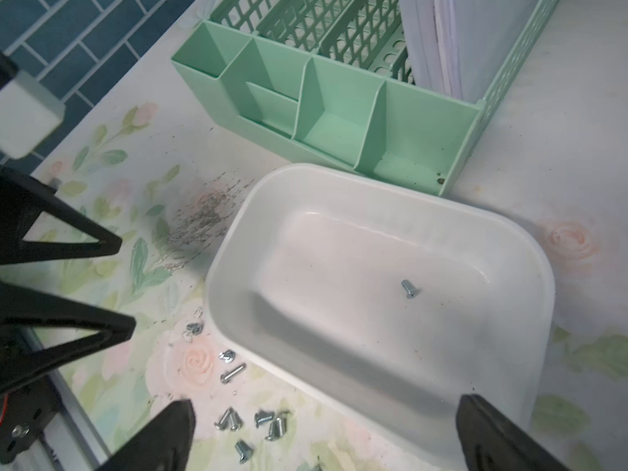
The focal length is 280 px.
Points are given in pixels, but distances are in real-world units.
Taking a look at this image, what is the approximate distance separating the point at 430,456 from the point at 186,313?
10.20 inches

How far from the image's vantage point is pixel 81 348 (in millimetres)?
158

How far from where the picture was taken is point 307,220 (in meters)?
0.31

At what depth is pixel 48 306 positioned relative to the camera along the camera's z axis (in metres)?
0.14

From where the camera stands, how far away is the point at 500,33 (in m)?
0.27

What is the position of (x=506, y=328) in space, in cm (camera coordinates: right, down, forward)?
(15.7, 7.2, 22.4)

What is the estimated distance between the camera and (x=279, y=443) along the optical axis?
241mm

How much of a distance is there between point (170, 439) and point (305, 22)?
0.39 m

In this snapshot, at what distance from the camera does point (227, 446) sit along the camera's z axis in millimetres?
249

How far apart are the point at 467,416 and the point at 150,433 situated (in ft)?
0.31

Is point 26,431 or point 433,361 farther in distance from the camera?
point 26,431

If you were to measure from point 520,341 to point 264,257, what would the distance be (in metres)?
0.23

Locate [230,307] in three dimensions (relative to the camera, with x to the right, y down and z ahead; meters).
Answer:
(-0.084, 0.068, 0.278)

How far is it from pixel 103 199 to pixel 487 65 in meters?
0.49

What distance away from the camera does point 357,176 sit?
0.25 meters

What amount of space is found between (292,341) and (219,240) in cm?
14.4

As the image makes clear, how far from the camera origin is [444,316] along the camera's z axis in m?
0.25

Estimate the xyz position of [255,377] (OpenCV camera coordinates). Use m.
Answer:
(-0.057, 0.129, 0.266)

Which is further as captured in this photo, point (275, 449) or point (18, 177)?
point (275, 449)

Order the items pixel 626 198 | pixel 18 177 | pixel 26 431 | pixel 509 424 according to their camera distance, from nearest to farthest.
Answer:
pixel 509 424 → pixel 18 177 → pixel 626 198 → pixel 26 431

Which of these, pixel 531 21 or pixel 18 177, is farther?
pixel 531 21

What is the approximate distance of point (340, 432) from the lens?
9.21 inches

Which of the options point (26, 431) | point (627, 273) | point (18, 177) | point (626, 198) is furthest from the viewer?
point (26, 431)
